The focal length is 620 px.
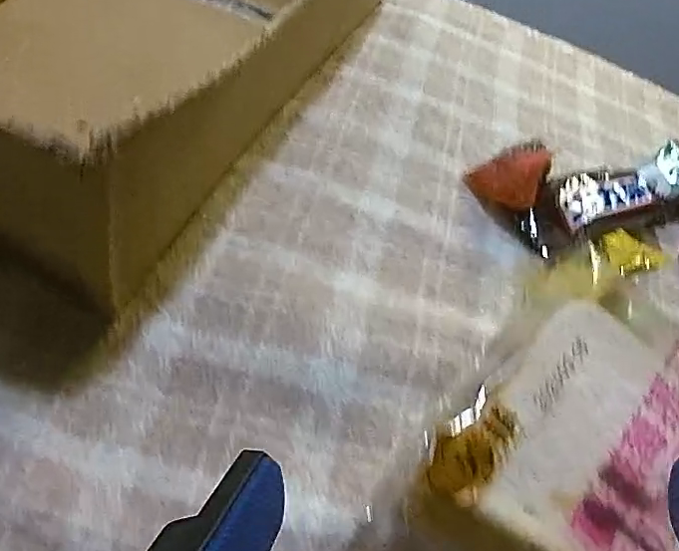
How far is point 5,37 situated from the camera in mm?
225

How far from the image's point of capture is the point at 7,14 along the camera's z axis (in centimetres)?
23.5

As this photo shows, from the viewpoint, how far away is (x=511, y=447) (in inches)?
5.04

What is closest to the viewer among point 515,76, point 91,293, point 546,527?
point 546,527

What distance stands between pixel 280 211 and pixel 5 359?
0.101 m

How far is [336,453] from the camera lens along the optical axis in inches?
6.16

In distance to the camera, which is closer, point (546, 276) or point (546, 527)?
point (546, 527)

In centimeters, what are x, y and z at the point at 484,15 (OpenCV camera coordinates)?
(8.2, -16.0, 34.3)

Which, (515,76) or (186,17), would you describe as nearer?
(186,17)

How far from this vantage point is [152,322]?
16.8 cm

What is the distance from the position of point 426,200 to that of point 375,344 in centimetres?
7.1

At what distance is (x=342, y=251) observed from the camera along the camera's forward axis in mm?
202

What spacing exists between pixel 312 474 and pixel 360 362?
38mm

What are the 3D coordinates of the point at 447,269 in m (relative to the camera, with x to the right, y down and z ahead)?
(0.037, -0.002, 0.209)

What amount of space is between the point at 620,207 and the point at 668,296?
4.6 centimetres

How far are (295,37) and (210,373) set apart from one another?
0.106 m

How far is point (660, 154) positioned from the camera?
0.262m

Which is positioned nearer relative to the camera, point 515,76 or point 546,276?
point 546,276

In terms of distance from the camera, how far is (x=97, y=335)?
0.161 metres

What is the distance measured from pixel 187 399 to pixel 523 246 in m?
0.138

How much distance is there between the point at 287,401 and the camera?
6.41 inches

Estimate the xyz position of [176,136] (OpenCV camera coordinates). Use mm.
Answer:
(-40, -33, 142)

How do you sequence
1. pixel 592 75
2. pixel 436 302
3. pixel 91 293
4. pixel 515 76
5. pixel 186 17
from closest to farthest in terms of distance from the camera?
pixel 91 293, pixel 436 302, pixel 186 17, pixel 515 76, pixel 592 75
